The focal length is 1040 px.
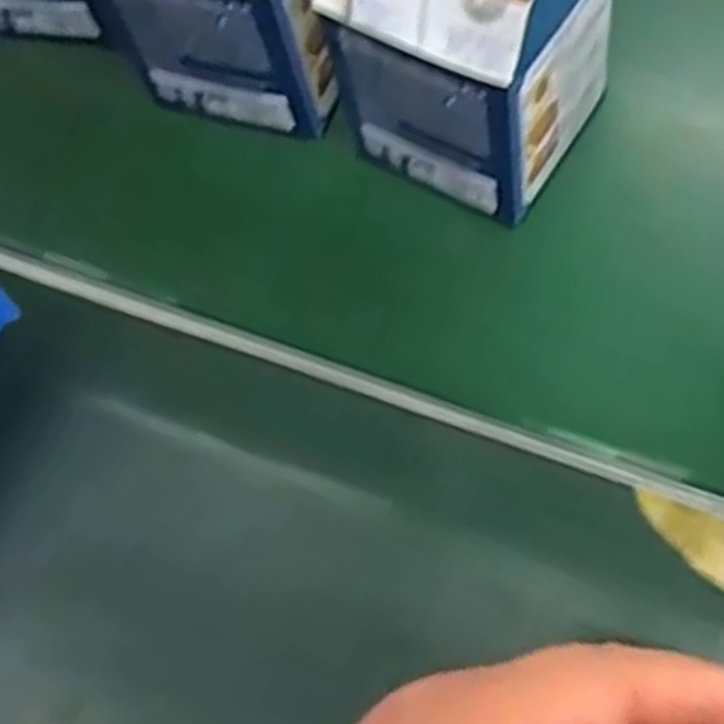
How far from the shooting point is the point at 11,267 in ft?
1.315

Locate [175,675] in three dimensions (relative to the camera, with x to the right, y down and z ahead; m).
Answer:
(-0.075, 0.127, 0.475)

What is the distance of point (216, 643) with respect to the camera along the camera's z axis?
484 millimetres

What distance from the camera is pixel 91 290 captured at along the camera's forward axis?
1.392 ft

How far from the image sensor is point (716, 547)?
1.169ft

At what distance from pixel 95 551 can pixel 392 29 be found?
0.234 meters

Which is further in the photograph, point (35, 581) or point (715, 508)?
point (35, 581)

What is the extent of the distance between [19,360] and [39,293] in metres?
0.027

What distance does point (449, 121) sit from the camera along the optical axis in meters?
0.379

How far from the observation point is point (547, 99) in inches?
14.83

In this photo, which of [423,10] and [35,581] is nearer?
[423,10]

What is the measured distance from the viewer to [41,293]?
1.362 feet

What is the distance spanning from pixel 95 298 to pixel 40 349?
1.06 inches

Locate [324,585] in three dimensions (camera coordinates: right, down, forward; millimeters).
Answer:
(-15, 100, 505)

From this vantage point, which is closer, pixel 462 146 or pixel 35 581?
pixel 462 146

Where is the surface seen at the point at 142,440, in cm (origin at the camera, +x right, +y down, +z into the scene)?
(-8.6, 2.9, 44.7)

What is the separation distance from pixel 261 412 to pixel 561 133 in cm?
17.7

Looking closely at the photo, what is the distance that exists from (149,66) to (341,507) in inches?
8.48

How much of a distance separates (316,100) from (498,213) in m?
0.093

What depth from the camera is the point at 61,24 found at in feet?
1.617

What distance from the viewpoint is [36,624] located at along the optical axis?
0.435 m
